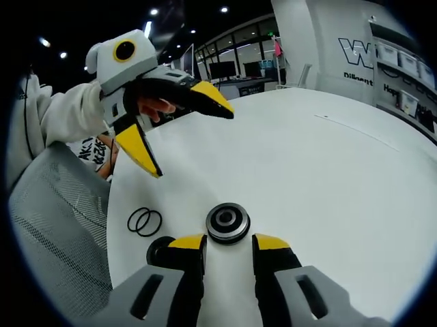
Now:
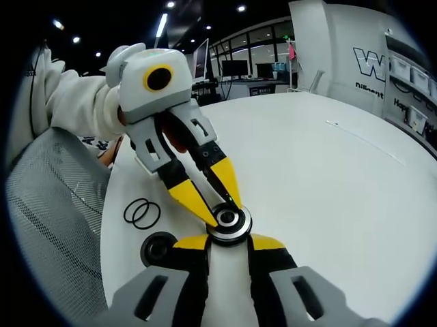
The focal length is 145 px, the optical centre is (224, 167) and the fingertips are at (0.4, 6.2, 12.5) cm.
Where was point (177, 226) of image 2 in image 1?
[178, 230]
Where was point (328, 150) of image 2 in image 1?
[319, 144]
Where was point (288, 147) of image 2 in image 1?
[279, 144]
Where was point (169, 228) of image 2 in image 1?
[171, 233]
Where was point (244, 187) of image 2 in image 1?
[241, 187]
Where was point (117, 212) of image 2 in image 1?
[120, 223]
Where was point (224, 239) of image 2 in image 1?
[222, 238]
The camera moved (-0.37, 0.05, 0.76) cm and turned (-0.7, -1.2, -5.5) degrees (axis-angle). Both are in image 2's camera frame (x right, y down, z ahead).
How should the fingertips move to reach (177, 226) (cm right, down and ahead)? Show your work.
Same point in image 1: (178, 230)
Lens distortion: small
With the camera's turn undone = (178, 230) rotated by (0.7, 1.2, 5.5) degrees = (176, 223)
Disparity in y = 223 - 226 = -3 px, too small to triangulate
Depth by eye: about 14.3 cm
Right of the camera: about -5.2 cm
Down from the camera: about 6.4 cm
From the fingertips = (right, down, depth) - fingertips = (-5.2, 6.4, 14.3) - (0.4, 6.2, 12.5) = (-5.6, 0.2, 1.8) cm
Between the fingers? no
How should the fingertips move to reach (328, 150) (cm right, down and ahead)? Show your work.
Same point in image 1: (319, 144)
Lens distortion: too large to triangulate
Depth by eye: about 22.2 cm
Right of the camera: about 19.5 cm
Down from the camera: about -3.2 cm
From the fingertips = (right, down, depth) - fingertips = (19.5, -3.2, 22.2) - (0.4, 6.2, 12.5) = (19.1, -9.4, 9.7) cm
Between the fingers? no
